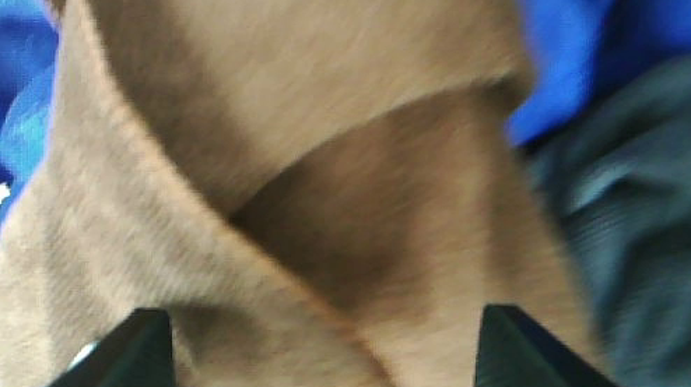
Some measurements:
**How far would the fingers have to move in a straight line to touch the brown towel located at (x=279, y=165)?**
3.5 centimetres, roughly.

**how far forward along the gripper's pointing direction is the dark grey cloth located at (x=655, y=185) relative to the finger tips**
Around 6.0 centimetres forward.

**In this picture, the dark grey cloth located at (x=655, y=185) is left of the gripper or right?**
Right.

